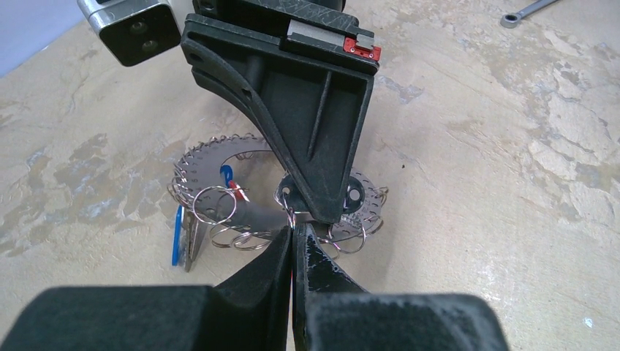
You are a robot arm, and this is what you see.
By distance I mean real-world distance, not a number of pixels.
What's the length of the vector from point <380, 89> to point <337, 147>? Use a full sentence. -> The estimated distance from point <337, 147> to point <380, 89> is 0.179 m.
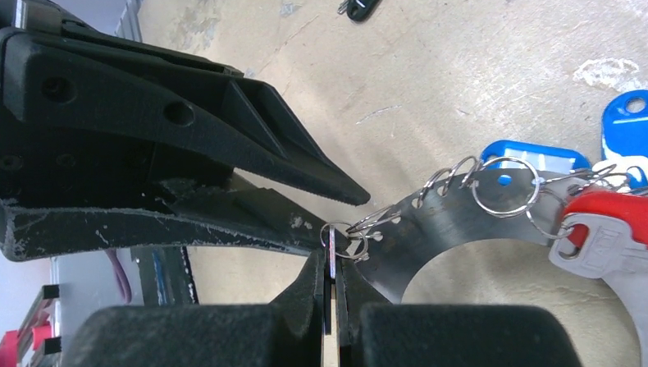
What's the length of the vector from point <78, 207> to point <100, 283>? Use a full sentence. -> The estimated distance from point <100, 283> to point <78, 207> is 0.535 m.
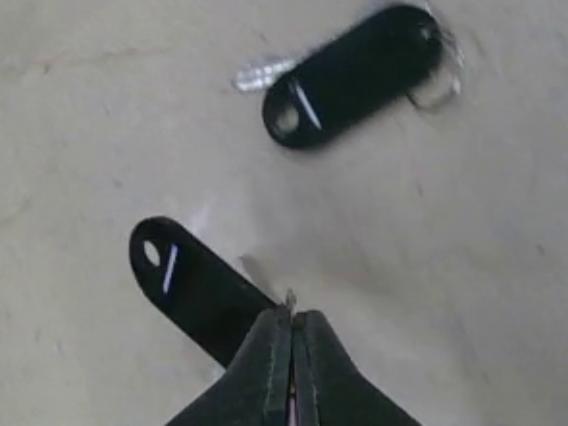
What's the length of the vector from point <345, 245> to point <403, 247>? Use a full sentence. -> The estimated distance from point <403, 247> to point <345, 245> is 0.014 m.
